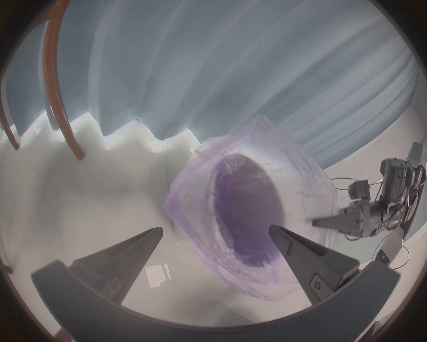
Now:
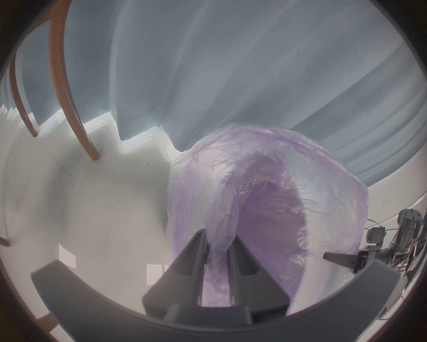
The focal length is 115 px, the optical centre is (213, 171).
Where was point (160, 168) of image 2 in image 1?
[144, 158]
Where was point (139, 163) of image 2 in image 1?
[123, 157]
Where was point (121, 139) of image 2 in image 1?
[104, 135]
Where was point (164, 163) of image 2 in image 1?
[146, 154]
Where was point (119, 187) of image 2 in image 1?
[107, 181]
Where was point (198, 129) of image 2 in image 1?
[176, 116]
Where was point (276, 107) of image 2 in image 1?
[243, 91]
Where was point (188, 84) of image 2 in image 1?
[165, 77]
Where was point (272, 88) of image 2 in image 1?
[238, 75]
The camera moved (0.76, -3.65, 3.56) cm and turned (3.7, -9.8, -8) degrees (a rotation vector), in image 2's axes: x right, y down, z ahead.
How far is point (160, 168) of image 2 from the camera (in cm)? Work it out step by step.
Same point in image 1: (144, 158)
Lens distortion: too large to triangulate
Estimated depth: about 35.1 cm
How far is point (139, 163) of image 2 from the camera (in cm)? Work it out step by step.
Same point in image 1: (123, 157)
Lens distortion: too large to triangulate
Estimated depth: about 32.0 cm
